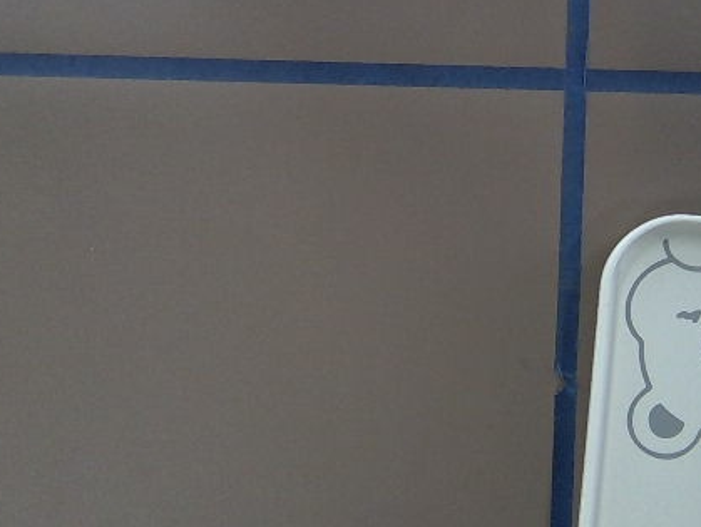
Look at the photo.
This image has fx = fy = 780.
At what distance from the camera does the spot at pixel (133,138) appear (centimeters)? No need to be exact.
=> 35 cm.
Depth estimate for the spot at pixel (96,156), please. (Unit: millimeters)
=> 353 mm.
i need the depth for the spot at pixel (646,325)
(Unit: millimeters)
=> 341 mm.
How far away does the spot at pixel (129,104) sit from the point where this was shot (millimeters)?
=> 351 mm.
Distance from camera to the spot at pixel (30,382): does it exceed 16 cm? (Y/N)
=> Y.
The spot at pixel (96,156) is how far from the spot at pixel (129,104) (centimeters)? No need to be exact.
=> 3 cm.
